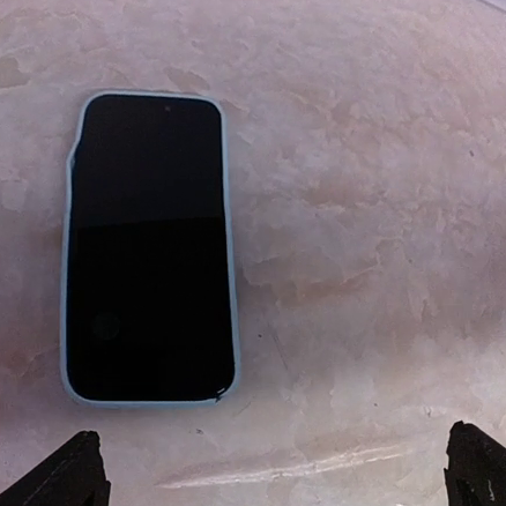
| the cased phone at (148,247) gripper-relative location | 5 cm left, then 1 cm up, then 9 cm forward |
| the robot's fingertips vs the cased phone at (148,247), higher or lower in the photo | lower |
